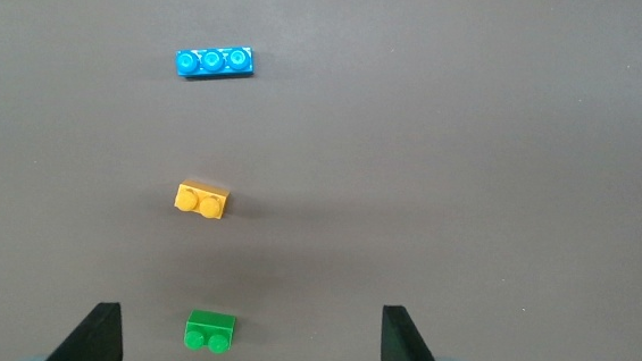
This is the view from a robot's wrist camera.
Taken left-right from the claw, the yellow block is located 9.1 cm to the left.
The yellow block lies ahead of the gripper tips, along the gripper axis, by 39.5 cm.
